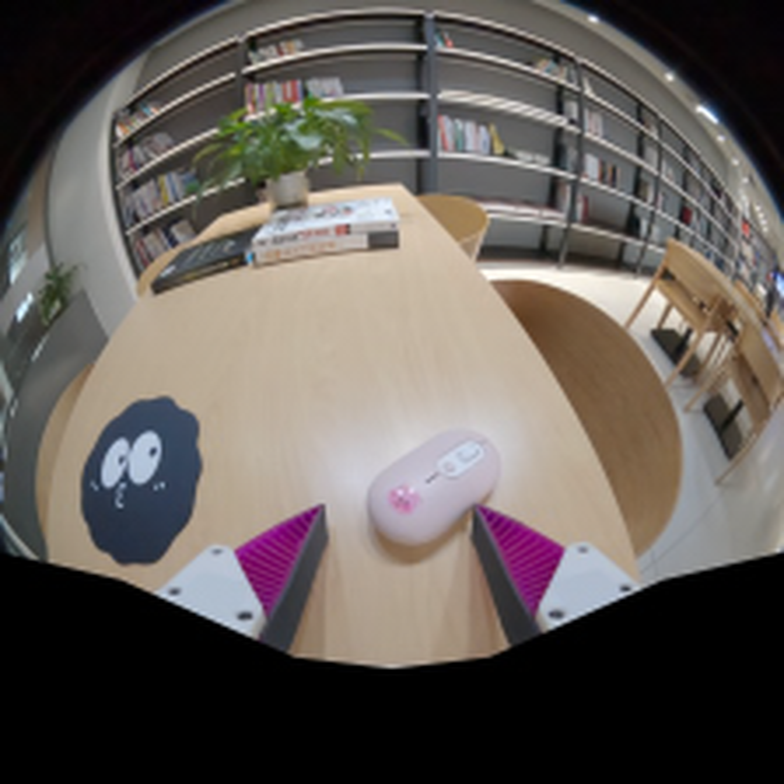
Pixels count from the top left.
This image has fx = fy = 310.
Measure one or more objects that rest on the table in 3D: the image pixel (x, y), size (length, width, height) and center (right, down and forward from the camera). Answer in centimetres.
- pink computer mouse: [442, 477], [9.6, 5.4, 3.9], [3.0, 6.5, 19.9] cm

